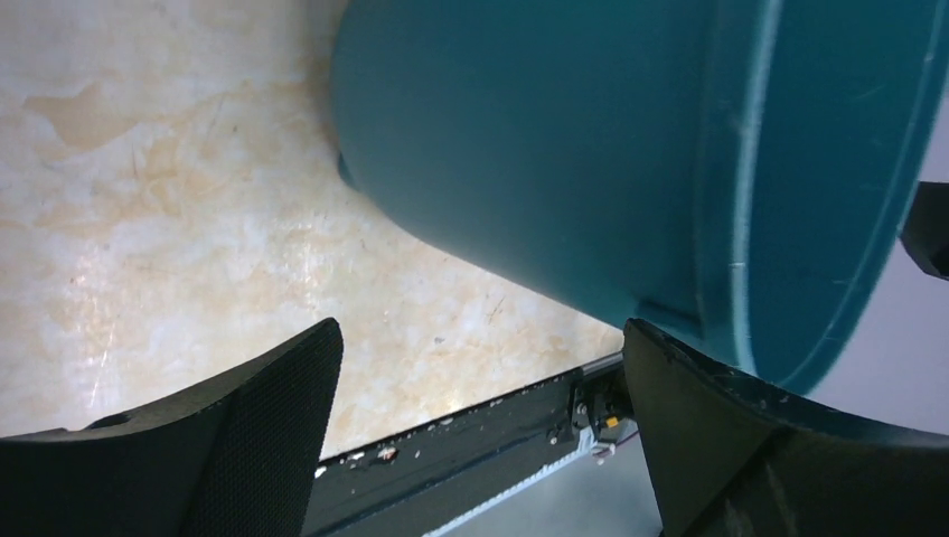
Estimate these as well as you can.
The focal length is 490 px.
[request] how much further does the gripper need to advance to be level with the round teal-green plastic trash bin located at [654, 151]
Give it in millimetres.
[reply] 28 millimetres
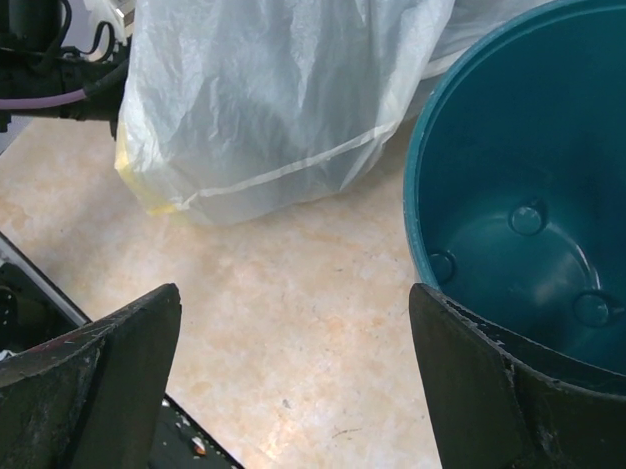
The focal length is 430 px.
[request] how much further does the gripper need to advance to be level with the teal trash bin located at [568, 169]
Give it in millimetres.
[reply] 219 millimetres
